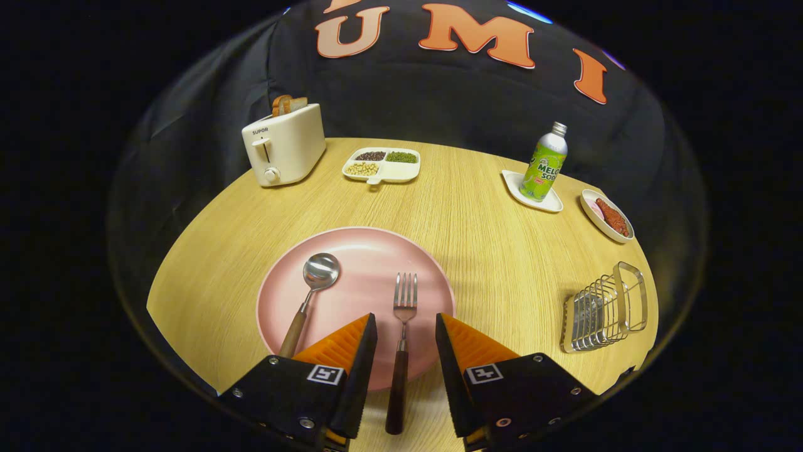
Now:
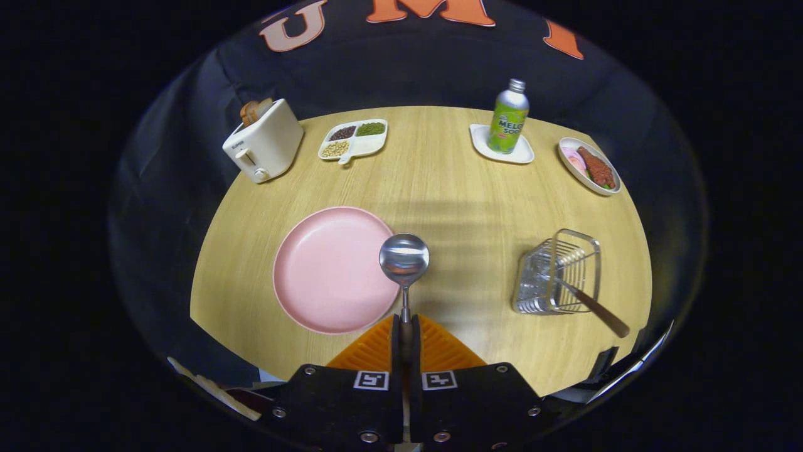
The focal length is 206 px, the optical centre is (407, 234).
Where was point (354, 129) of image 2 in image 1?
[383, 154]
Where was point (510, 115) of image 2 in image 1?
[551, 159]
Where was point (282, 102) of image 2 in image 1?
[316, 106]
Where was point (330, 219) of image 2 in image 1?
[352, 241]
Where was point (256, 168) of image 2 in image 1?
[269, 166]
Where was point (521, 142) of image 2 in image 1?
[550, 191]
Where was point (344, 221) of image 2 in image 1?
[370, 247]
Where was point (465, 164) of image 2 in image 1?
[502, 207]
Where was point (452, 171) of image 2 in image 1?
[490, 211]
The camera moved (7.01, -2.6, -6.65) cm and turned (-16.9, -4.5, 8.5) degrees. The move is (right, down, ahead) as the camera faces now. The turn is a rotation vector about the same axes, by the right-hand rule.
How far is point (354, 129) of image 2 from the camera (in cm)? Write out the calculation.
Same point in image 1: (383, 154)
Lens distortion: too large to triangulate
Estimated depth ≈ 43.7 cm
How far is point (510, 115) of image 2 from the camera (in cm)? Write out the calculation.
Same point in image 1: (551, 159)
Lens distortion: too large to triangulate
Estimated depth ≈ 26.7 cm
